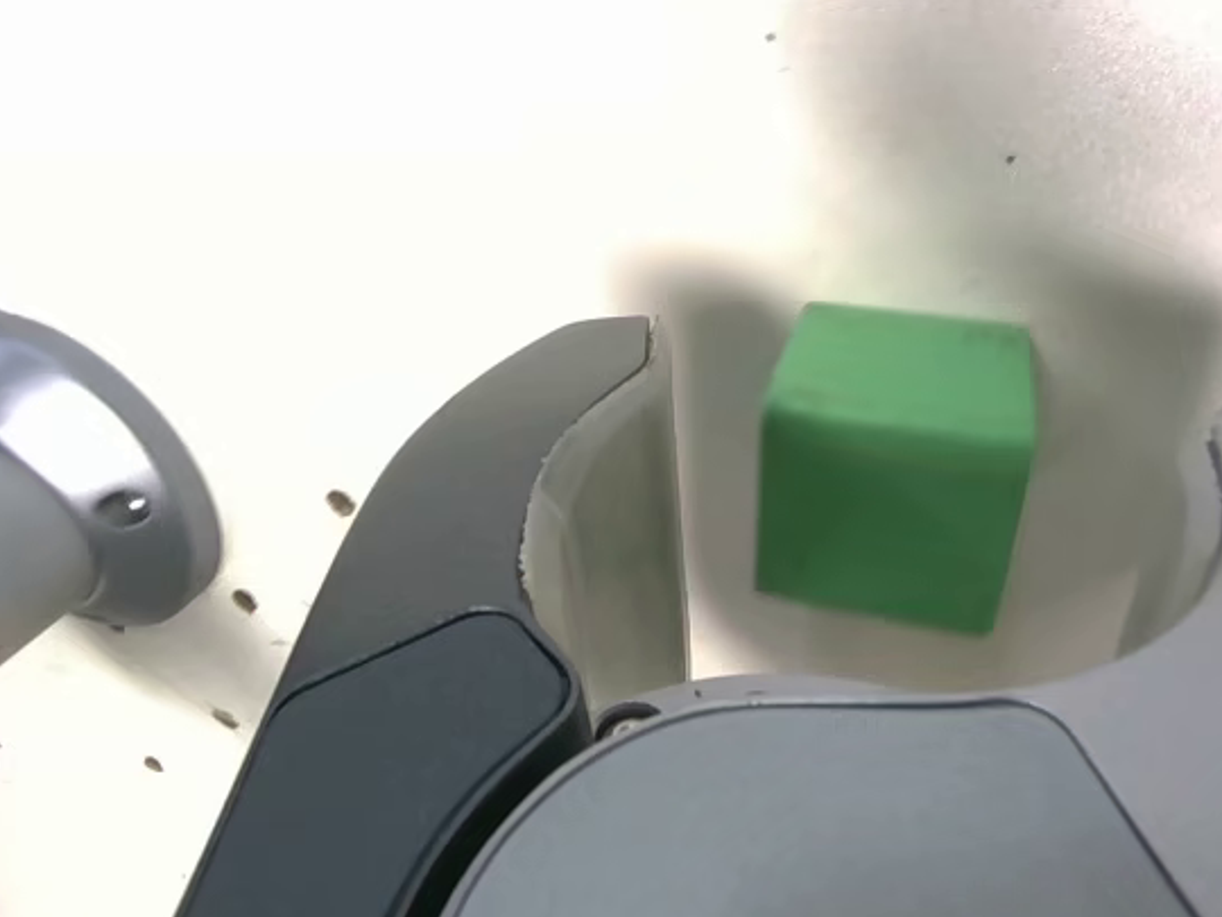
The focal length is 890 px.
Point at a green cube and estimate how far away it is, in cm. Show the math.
Location: (897, 467)
Opposite edges: (762, 437), (1027, 488)
Size in the image = sqrt((1027 - 762)^2 + (488 - 437)^2) = 270 px
True size ≈ 3.8 cm
Distance from the camera = focal length * true size / size in the image = 890 * 3.8 / 270 = 12.5 cm
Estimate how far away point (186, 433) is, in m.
0.246
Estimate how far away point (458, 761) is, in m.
0.064
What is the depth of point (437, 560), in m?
0.080
